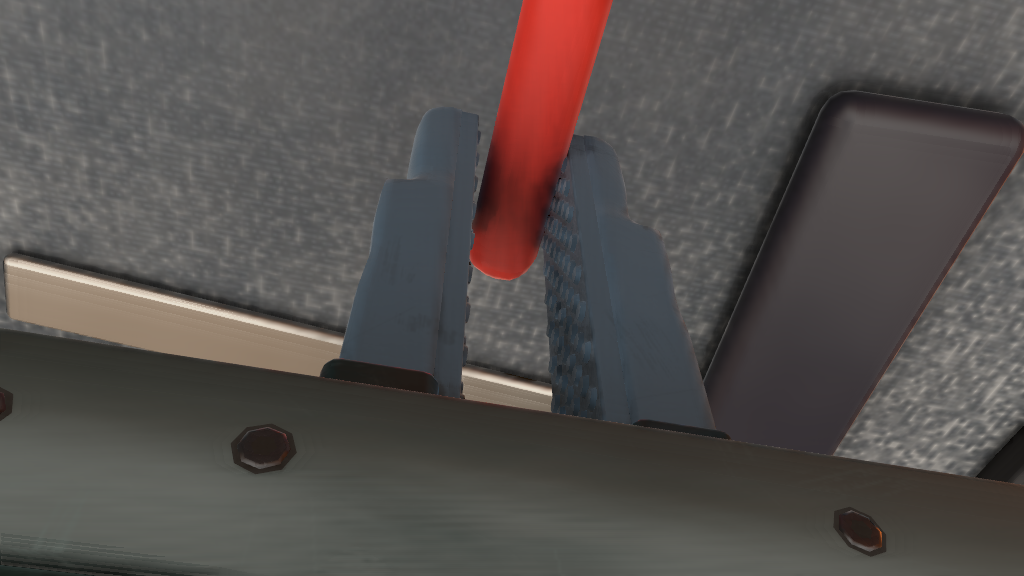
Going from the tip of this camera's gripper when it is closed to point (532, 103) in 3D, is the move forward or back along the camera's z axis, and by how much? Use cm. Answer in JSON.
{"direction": "back", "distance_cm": 2.2}

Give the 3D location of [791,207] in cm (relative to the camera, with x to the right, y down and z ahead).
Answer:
(8.3, -2.4, 22.7)

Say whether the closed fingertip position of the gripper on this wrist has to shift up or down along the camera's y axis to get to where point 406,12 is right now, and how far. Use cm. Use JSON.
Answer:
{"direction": "up", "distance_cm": 4.9}

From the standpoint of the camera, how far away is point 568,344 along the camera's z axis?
0.368 feet

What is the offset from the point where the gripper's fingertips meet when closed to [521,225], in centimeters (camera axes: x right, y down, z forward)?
(0.2, 1.2, -0.8)

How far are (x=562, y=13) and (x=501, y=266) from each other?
1.95 inches

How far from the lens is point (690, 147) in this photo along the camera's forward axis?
228 mm

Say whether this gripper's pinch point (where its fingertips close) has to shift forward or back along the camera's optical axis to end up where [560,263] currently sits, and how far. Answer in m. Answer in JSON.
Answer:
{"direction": "back", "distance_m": 0.024}

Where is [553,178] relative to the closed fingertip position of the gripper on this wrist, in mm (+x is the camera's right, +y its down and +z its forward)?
(8, 4, -12)

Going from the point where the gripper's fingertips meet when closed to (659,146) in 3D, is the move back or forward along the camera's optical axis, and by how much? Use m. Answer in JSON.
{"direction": "forward", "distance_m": 0.077}

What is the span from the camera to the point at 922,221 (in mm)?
226

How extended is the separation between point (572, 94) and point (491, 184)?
23 millimetres

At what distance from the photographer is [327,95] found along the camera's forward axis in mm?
218

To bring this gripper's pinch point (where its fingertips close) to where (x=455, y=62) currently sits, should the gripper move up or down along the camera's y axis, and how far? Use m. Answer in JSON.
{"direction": "up", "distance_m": 0.039}

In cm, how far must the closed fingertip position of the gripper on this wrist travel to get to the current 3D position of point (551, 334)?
4.3

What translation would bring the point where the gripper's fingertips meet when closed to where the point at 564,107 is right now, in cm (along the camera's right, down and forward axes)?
(0.9, -0.7, -2.2)

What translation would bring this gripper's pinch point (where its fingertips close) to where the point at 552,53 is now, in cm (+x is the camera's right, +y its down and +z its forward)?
(0.7, -1.4, -2.8)

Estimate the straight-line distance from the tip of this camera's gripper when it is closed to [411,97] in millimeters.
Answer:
79

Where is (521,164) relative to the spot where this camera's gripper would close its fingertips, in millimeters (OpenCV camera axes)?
(2, 2, -16)
